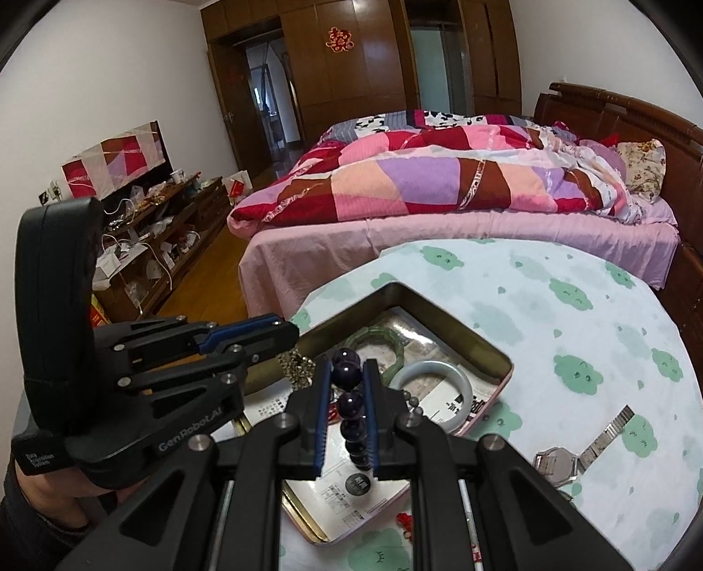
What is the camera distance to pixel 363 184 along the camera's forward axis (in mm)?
793

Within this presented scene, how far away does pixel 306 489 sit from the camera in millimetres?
164

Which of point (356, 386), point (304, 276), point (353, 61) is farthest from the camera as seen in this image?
point (353, 61)

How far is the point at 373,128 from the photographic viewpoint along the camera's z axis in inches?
60.24

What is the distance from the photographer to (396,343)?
0.840 feet

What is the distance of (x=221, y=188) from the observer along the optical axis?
6.853 feet

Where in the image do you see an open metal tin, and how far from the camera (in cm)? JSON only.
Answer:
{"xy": [505, 366], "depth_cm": 19.5}

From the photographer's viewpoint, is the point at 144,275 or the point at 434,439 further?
the point at 144,275

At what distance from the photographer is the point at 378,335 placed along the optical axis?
0.891 feet

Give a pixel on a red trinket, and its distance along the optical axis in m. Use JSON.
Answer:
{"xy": [403, 521], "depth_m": 0.136}

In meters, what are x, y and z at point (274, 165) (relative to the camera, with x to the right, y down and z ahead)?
(-1.117, -1.786, 3.695)

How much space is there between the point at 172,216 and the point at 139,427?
197.7cm

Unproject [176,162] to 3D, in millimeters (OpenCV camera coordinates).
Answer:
(-1517, -1103, 1881)

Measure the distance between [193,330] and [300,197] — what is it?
751mm

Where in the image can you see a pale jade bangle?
[446,373]

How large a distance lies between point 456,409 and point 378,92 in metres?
3.226

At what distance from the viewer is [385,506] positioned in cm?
12.9

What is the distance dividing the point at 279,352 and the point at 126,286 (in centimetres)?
152.3

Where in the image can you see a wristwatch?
[556,463]

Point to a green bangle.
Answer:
[384, 336]

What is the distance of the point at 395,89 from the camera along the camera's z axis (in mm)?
2461
